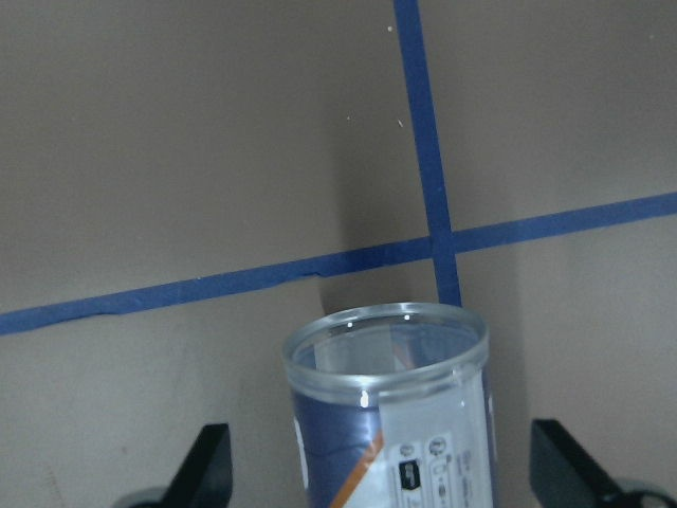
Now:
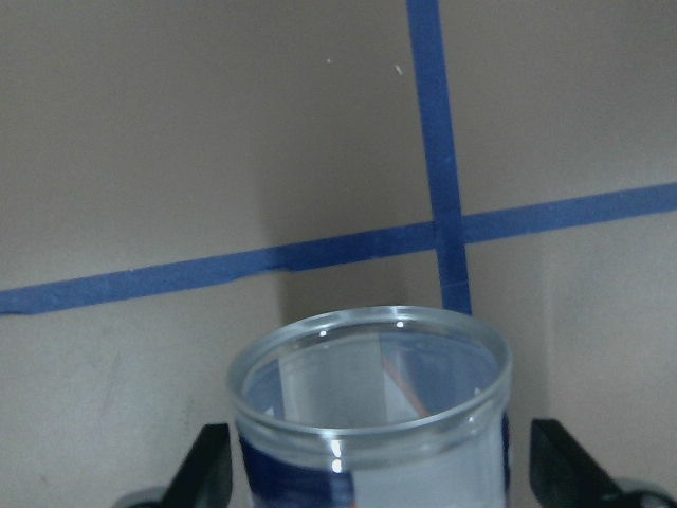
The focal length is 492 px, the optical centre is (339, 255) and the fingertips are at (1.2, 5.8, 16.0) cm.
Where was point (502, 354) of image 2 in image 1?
[482, 329]
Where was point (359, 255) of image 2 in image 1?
[373, 264]
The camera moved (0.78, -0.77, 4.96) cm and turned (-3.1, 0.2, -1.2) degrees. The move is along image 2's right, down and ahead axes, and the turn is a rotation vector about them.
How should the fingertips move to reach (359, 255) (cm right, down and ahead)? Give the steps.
Match in image 1: (373, 264)
Lens distortion: small
With the camera's turn undone = (373, 264) rotated by (3.1, -0.2, 1.2) degrees = (371, 238)
Shift in y = 238 − 255 = -17 px
Pixels from centre = 238 − 255 = -17 px
Depth = (focal length × move down − pixels from centre × move ahead) ÷ shift = (492 × (-0.77) − (-17) × 4.96) ÷ (-17) = (-378.84 − (-84.32)) ÷ (-17) = -294.52 ÷ (-17) = 17.3 cm
Right of the camera = (x − centre x) × depth ÷ focal length = (359 − 339) × 17.3 ÷ 492 = 0.7 cm
Down from the camera = (y − centre y) × depth ÷ focal length = (255 − 255) × 17.3 ÷ 492 = 0.0 cm
From the fingertips = (right, down, depth) − fingertips = (0.7, 0.0, 17.3) − (1.2, 5.8, 16.0) = (-0.5, -5.8, 1.3) cm
Is that point where the fingertips would close? no
